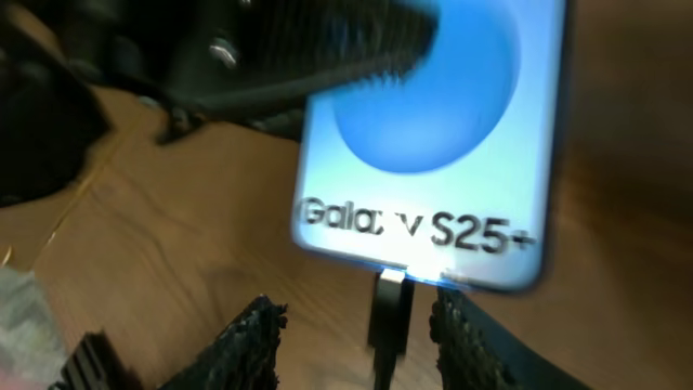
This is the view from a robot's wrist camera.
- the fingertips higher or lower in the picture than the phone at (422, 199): Lower.
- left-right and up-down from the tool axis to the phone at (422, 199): Right 22 mm, then up 29 mm.
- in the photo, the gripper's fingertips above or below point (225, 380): Above.
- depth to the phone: 96 mm.
